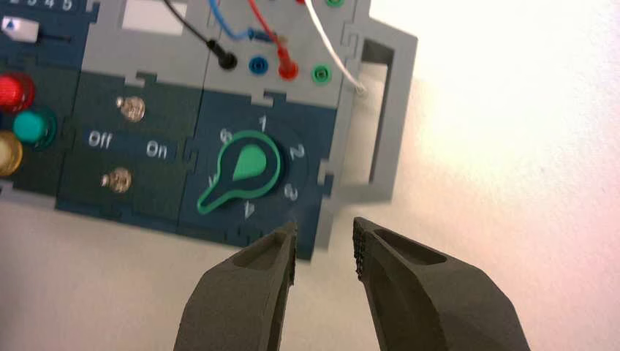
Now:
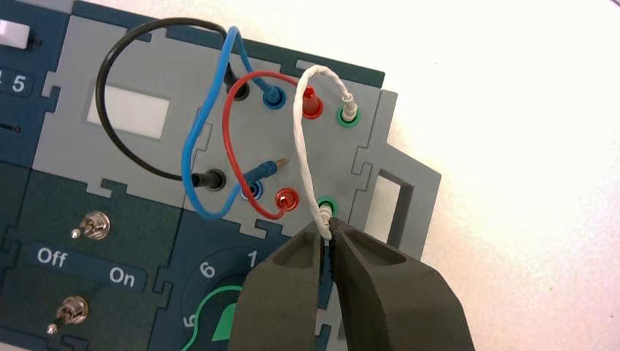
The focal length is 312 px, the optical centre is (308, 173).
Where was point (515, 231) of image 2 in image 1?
[504, 119]
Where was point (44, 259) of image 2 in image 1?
[94, 142]
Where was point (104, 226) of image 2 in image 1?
[140, 110]
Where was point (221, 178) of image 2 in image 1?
[233, 58]
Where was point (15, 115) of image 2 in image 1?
[66, 29]
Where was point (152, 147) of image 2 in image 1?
[176, 40]
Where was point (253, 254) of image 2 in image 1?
[263, 119]
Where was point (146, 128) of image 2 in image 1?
[170, 28]
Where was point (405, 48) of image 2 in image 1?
out of view
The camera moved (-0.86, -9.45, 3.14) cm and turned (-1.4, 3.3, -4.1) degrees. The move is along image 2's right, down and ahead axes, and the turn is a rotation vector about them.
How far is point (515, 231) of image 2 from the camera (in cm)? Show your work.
Match in image 1: (504, 119)
Lens distortion: small
Corrected for the turn = (504, 119) rotated by (1.4, -3.3, 4.1) degrees = (484, 126)
Parallax in y = 126 − 231 = -105 px
Pixels from centre = 126 − 173 = -47 px
Depth = (focal length × move down − pixels from centre × move ahead) / parallax = (312 × (-9.45) − (-47) × 3.14) / (-105) = (-2948.4 − (-147.58)) / (-105) = -2800.82 / (-105) = 26.7 cm
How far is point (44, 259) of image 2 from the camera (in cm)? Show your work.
Match in image 1: (94, 142)
Lens distortion: small
Corrected for the turn = (94, 142) rotated by (1.4, -3.3, 4.1) degrees = (69, 116)
Parallax in y = 116 − 259 = -143 px
Pixels from centre = 116 − 173 = -57 px
Depth = (focal length × move down − pixels from centre × move ahead) / parallax = (312 × (-9.45) − (-57) × 3.14) / (-143) = (-2948.4 − (-178.98)) / (-143) = -2769.42 / (-143) = 19.4 cm
